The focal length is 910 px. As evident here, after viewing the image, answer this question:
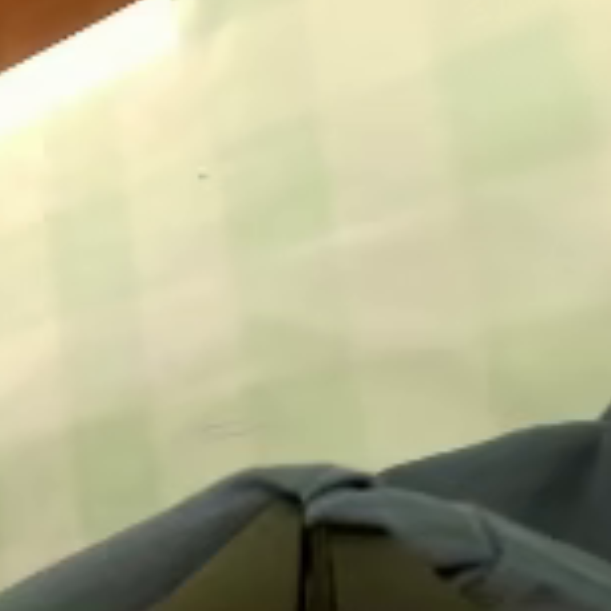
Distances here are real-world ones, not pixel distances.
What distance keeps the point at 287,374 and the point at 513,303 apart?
7.4cm

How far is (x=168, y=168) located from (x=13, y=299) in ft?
0.277

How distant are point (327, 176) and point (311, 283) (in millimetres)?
33

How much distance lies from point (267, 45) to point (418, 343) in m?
0.112

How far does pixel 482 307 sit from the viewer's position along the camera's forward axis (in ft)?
0.821

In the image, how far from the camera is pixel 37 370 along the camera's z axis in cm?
33.6

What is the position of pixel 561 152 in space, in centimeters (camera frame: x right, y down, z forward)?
(6.8, -4.1, 24.4)

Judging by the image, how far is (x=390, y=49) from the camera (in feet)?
0.901

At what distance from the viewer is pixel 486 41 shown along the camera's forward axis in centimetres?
25.9

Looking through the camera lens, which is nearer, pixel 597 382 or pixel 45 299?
pixel 597 382

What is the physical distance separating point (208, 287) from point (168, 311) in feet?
0.060

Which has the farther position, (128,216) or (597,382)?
(128,216)

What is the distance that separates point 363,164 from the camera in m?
0.275

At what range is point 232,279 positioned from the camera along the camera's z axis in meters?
0.296

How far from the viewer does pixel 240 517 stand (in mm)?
272

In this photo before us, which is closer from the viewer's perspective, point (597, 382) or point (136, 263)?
point (597, 382)

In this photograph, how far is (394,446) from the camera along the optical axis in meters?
0.259

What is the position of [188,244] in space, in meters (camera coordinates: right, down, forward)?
(-0.039, -0.021, 0.307)

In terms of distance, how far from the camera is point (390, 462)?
25.9cm

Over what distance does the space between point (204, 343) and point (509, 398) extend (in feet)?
0.344

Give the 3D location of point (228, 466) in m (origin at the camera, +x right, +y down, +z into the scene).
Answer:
(-0.025, 0.051, 0.289)
